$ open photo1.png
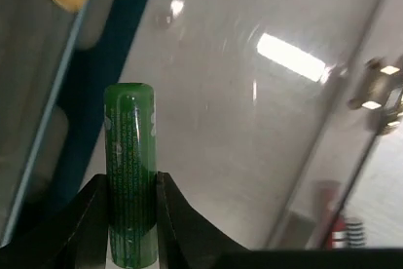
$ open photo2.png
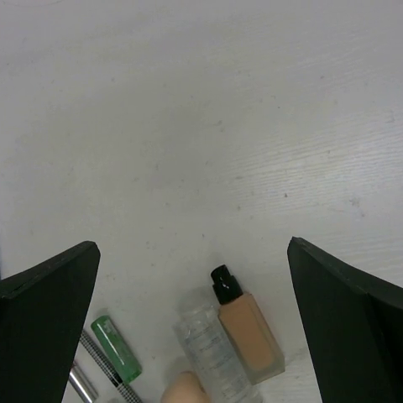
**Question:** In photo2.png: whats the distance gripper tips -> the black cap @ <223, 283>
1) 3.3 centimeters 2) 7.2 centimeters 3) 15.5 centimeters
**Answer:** 3

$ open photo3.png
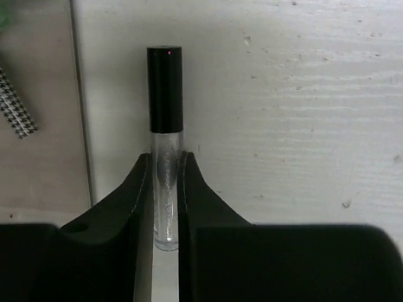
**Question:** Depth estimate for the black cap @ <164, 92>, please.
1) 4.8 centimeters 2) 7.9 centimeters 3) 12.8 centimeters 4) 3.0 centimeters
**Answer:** 3

